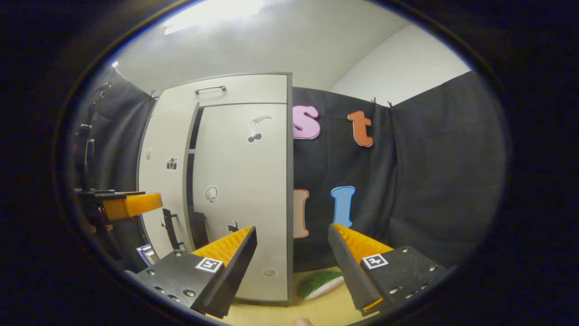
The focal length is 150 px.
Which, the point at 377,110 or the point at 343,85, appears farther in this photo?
the point at 343,85

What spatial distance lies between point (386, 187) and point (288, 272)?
743mm

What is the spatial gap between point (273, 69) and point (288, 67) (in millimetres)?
176

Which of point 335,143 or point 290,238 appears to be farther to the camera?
point 335,143

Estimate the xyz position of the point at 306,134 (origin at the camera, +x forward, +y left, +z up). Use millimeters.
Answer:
(738, -87, 190)

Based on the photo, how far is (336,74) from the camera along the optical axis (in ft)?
4.392

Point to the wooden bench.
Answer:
(280,312)

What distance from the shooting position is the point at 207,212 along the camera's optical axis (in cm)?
32.0

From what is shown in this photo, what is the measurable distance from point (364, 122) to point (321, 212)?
2.177ft

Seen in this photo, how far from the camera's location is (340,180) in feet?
2.441

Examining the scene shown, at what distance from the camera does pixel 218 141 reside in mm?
349

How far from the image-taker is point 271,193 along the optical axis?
13.81 inches

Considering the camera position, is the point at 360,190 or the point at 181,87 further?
the point at 360,190

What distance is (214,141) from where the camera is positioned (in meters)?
0.347

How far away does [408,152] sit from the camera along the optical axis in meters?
0.658

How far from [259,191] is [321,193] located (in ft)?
1.515

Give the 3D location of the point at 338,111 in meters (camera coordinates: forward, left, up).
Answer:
(0.789, -0.295, 0.379)

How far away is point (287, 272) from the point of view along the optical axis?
32.0 centimetres
